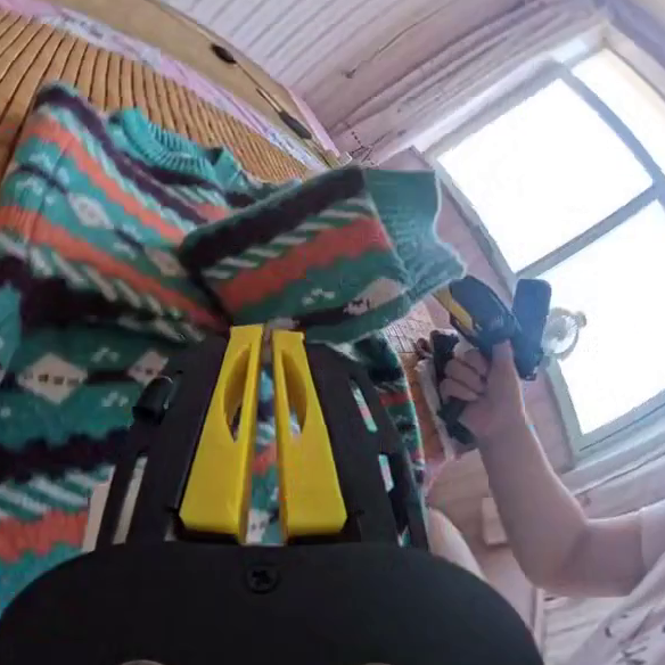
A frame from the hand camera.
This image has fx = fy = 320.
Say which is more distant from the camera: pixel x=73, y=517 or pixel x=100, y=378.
pixel x=100, y=378
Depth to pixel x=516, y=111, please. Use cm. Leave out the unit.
175.5
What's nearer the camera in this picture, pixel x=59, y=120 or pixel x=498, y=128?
pixel x=59, y=120
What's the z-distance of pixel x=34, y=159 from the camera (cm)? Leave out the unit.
14.5
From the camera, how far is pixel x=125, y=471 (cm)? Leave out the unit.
6.1
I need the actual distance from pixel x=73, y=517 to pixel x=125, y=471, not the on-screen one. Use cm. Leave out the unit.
10.4
